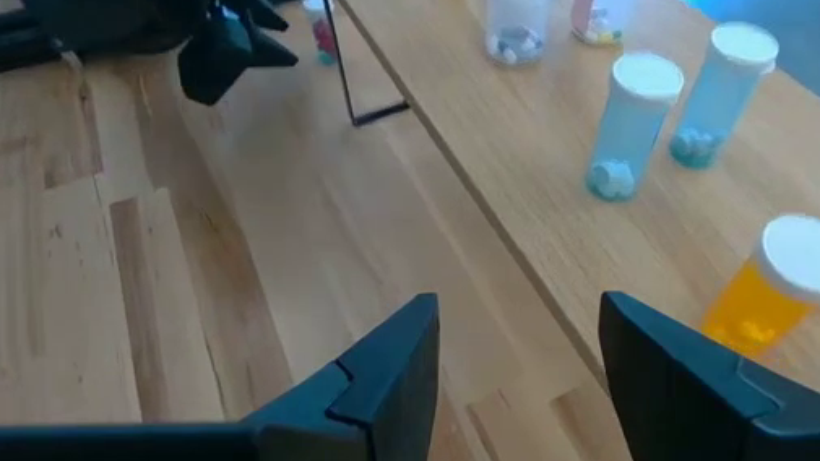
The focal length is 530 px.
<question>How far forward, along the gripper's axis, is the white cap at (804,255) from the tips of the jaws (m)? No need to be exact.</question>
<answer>approximately 0.04 meters</answer>
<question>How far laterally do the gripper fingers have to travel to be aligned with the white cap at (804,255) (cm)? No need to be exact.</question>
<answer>right 8 centimeters</answer>
